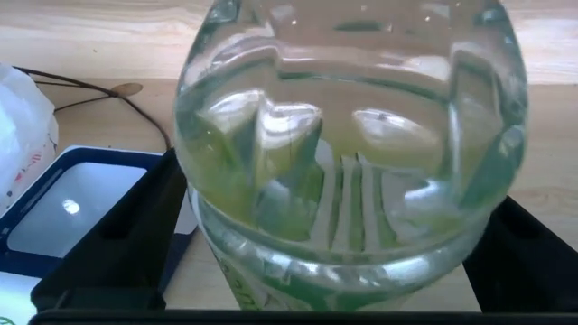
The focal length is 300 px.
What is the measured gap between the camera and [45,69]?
46.1cm

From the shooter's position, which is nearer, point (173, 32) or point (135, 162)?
point (135, 162)

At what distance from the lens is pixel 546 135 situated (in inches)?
12.87

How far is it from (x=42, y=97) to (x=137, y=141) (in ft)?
0.33

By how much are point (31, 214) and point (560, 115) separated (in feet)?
1.72

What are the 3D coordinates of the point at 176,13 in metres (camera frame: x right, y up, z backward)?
(-0.151, 0.202, -0.400)

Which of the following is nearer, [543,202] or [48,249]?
[48,249]

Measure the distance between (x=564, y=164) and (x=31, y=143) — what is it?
0.50m

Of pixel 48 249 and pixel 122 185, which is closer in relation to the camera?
pixel 48 249

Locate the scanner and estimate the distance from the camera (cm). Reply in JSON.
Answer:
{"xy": [73, 208], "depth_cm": 17.5}

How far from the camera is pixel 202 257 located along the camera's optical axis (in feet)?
0.72

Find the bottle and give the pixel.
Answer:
(348, 135)

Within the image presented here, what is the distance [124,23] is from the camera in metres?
0.41

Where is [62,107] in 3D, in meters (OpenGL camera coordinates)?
(-0.300, 0.073, -0.392)

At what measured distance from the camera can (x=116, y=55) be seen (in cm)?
44.3

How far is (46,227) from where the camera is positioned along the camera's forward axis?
16.6 cm

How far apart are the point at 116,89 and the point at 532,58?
1.918 ft

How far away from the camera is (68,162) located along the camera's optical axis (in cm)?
20.0

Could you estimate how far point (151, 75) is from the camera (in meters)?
0.46
